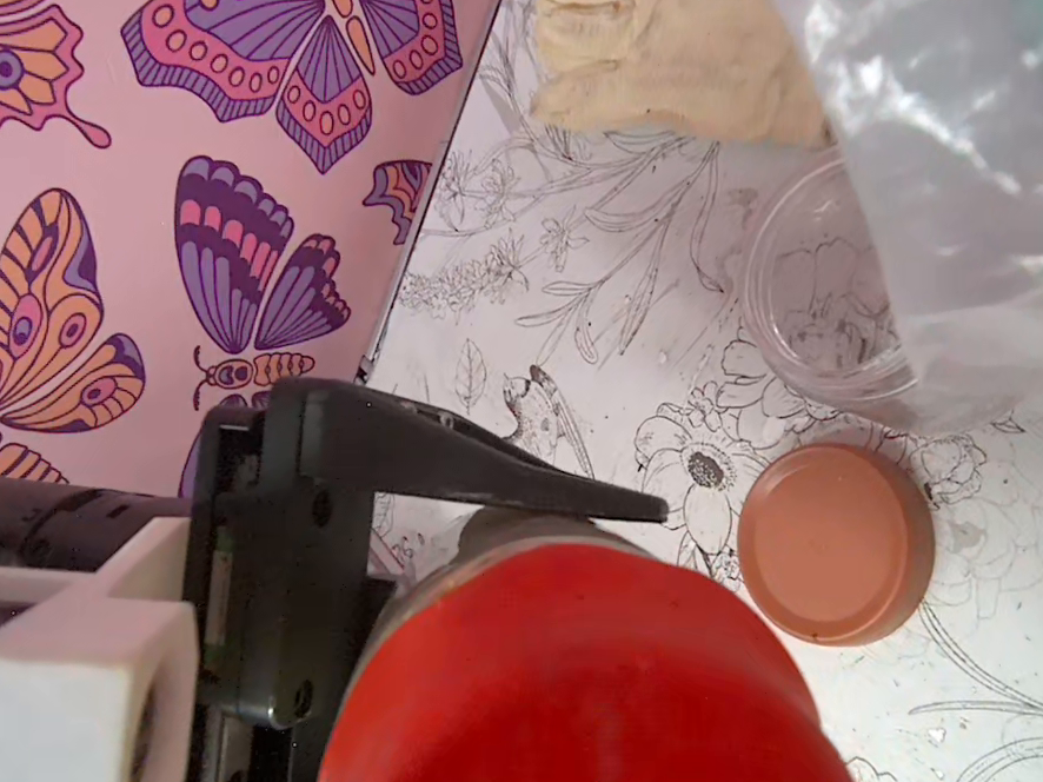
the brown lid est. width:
8.2 cm
